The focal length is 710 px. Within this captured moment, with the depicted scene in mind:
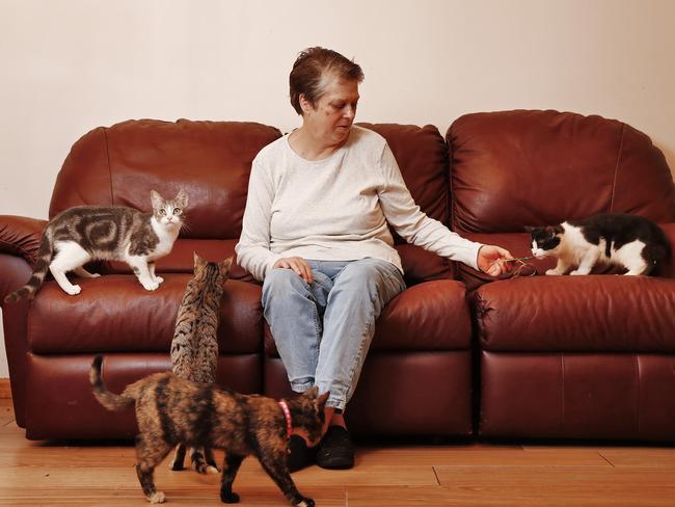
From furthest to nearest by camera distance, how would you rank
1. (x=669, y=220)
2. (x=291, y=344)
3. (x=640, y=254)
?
(x=669, y=220) > (x=640, y=254) > (x=291, y=344)

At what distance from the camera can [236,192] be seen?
8.67 feet

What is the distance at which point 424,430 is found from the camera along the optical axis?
2.06 meters

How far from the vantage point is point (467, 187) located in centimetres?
269

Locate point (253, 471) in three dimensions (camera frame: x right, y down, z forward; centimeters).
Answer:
(-22, 56, 183)

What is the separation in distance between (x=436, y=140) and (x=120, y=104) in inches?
52.3

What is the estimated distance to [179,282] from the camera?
6.95 ft

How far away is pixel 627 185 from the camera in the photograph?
8.71ft

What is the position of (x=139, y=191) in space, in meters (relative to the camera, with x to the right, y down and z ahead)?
(-0.73, -0.23, 2.62)

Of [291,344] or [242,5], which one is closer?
[291,344]

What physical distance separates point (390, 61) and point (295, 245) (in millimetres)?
1181

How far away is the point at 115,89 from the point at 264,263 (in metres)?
1.31

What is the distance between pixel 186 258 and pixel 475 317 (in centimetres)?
104

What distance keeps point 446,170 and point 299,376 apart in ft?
4.08

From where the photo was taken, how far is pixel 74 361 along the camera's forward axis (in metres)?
2.04

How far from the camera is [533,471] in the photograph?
5.99 ft

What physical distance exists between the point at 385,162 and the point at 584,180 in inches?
33.1

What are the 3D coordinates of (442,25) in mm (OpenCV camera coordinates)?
(447, -968, 3012)

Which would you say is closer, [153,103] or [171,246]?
[171,246]

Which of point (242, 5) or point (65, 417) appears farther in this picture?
point (242, 5)

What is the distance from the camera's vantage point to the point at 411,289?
6.95ft

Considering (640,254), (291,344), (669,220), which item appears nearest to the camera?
(291,344)

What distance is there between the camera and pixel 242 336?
2037 mm
